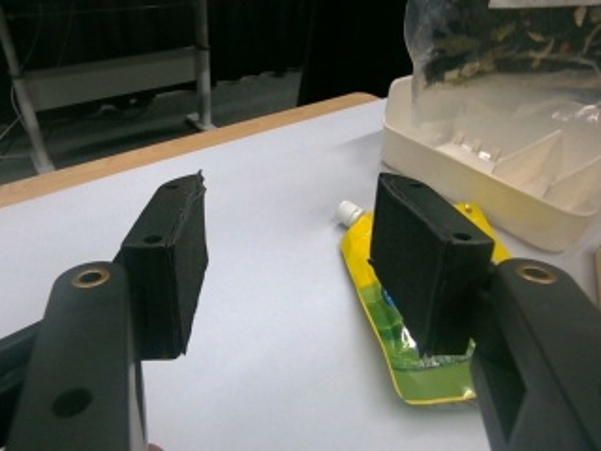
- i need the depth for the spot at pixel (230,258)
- 33.8 centimetres.
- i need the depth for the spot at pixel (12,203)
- 37.2 centimetres.
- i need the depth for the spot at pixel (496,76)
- 29.2 centimetres.
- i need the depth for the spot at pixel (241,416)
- 23.3 centimetres.
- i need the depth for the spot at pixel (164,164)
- 44.6 centimetres.
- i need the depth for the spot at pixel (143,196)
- 39.4 centimetres.
